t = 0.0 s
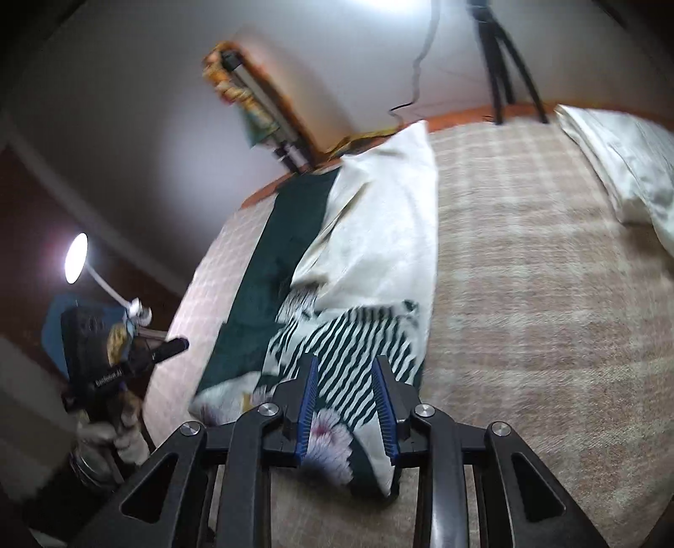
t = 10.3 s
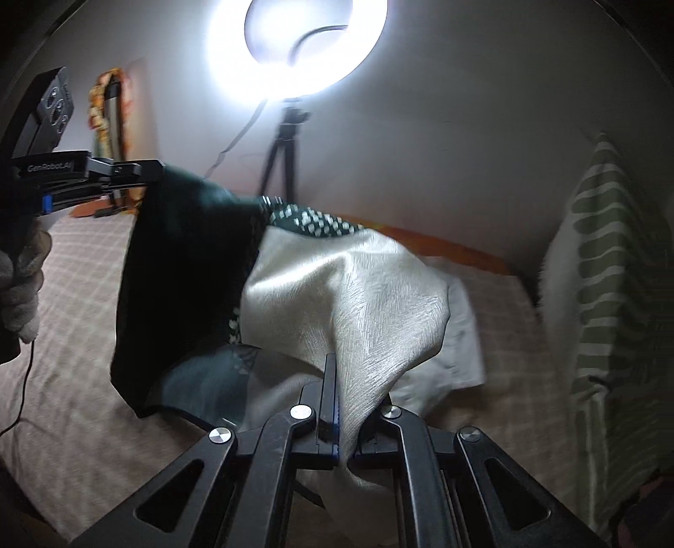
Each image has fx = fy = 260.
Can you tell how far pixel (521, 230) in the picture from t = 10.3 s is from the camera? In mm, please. 446 millimeters
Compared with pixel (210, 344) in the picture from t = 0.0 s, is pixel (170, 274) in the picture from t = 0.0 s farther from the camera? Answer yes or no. yes
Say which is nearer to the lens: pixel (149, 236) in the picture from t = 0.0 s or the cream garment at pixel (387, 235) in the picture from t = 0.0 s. the cream garment at pixel (387, 235) in the picture from t = 0.0 s
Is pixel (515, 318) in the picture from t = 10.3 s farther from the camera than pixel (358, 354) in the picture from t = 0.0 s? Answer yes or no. yes
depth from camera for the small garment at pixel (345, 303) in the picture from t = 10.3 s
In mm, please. 122 millimeters
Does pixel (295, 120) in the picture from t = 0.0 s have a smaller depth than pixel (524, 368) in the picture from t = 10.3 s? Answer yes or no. no
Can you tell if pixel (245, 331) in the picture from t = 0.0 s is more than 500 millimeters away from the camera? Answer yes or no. no
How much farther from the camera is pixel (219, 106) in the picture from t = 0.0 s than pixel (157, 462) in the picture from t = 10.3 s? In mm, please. 261 millimeters
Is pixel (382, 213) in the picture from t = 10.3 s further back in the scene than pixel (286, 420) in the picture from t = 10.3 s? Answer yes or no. yes
